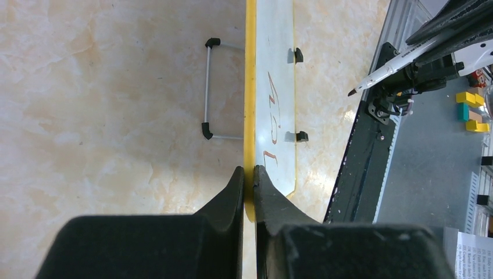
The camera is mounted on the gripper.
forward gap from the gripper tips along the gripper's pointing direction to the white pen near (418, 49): 86 mm.
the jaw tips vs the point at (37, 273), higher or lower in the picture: Higher.
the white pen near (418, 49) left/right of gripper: Right.
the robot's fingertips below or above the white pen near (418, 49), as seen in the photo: Below.
